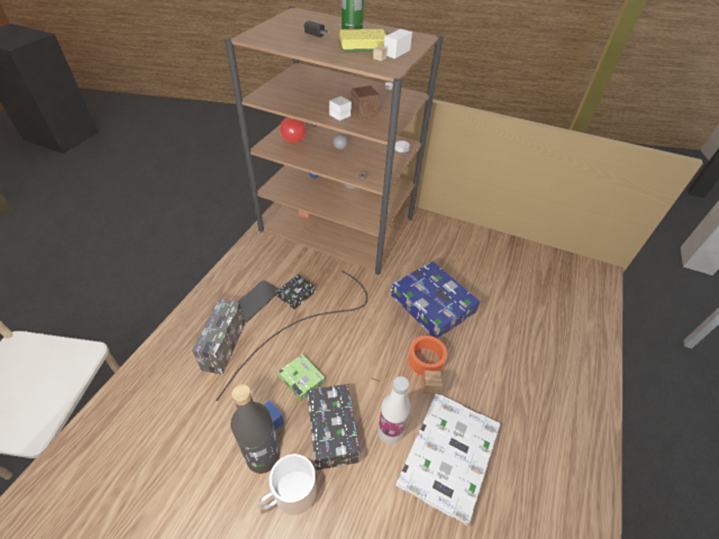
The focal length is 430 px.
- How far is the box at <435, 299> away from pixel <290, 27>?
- 812 mm
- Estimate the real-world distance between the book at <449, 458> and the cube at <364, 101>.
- 864 mm
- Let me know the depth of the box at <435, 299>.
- 1213 mm
